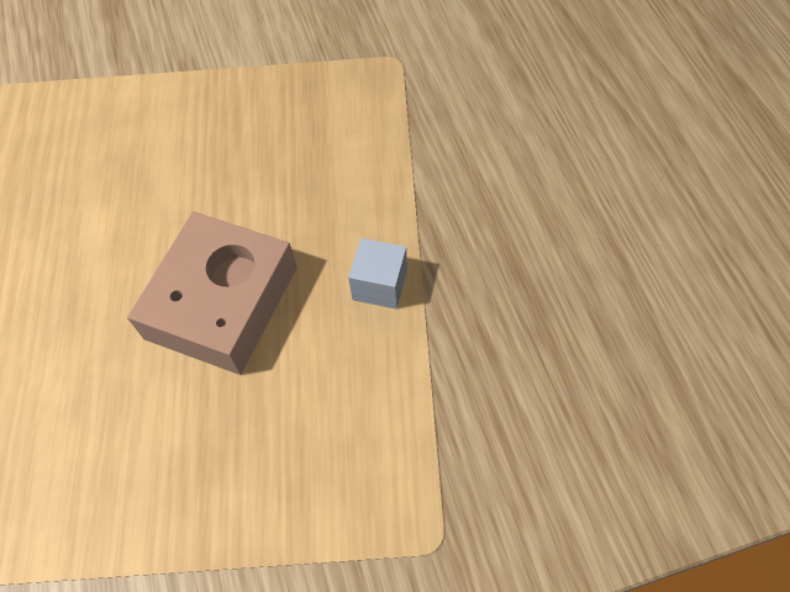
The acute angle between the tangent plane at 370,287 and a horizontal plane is 89 degrees.
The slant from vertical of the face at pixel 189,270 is 90 degrees.
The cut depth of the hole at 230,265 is 0.019 metres.
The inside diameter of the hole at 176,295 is 0.010 metres.
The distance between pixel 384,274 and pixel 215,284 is 0.128 metres.
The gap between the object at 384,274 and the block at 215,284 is 0.052 metres.
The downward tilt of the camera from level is 62 degrees.
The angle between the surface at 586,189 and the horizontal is 0 degrees.
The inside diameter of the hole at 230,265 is 0.038 metres.
